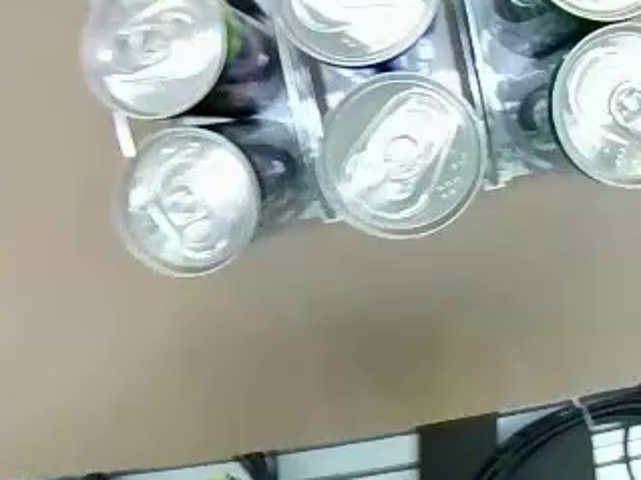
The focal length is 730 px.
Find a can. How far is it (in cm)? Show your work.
Pixel: (402, 163)
Endpoints: (324, 137), (483, 175)
Size in the image = sqrt((483 - 324)^2 + (175 - 137)^2) = 163 px
Actual size: about 5.0 cm
Distance from the camera = focal length * actual size / size in the image = 730 * 5.0 / 163 = 22.4 cm
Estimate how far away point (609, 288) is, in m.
0.373
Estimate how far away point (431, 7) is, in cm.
21.0
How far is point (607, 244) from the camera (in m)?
0.368
